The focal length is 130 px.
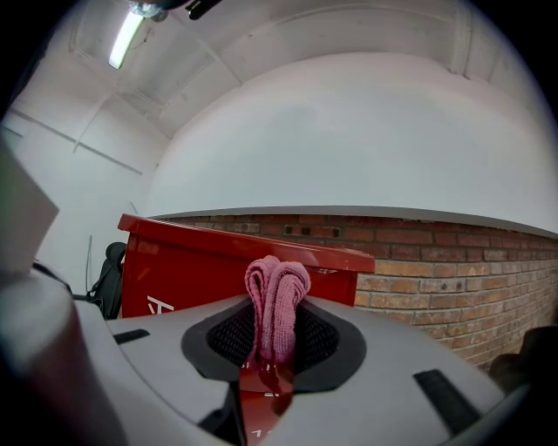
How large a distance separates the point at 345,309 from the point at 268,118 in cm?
87.9

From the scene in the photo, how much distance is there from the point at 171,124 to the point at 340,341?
3.033 m

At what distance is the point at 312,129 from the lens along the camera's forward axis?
47.4cm

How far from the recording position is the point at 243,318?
0.074 m

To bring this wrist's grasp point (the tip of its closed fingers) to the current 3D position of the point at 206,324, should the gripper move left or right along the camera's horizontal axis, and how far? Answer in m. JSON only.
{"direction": "left", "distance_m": 0.027}

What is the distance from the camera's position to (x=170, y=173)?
1.156m

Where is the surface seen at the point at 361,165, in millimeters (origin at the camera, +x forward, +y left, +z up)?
(360, -272, 204)

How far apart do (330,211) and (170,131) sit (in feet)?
9.865

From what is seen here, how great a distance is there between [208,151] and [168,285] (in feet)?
3.365

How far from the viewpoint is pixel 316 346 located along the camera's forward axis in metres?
0.062

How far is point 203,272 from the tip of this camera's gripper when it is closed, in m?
0.080

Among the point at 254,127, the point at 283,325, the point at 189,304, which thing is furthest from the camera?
the point at 254,127

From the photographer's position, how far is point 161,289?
0.124 meters

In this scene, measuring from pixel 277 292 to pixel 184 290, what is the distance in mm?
122

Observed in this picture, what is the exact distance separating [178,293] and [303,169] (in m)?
0.485

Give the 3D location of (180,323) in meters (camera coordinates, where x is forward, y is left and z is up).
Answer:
(0.046, 0.045, -0.045)

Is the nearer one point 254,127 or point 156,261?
point 156,261

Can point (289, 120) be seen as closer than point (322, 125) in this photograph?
No

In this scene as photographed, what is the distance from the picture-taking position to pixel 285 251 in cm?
13.8

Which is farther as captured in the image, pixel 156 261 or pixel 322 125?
pixel 322 125

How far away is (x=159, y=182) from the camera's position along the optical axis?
133.7cm

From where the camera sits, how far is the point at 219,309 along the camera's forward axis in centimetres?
6.8

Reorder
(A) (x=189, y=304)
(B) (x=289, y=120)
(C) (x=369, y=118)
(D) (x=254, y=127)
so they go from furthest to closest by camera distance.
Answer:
(D) (x=254, y=127) > (B) (x=289, y=120) > (C) (x=369, y=118) > (A) (x=189, y=304)

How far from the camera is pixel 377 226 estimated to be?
0.420m

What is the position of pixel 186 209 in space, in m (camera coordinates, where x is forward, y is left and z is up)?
(0.764, 0.597, 0.129)

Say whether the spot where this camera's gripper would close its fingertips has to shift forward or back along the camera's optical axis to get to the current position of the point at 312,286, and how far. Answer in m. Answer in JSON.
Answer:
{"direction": "forward", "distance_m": 0.033}

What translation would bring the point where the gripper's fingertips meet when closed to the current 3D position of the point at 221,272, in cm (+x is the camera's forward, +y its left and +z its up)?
(2.8, 5.3, 0.6)
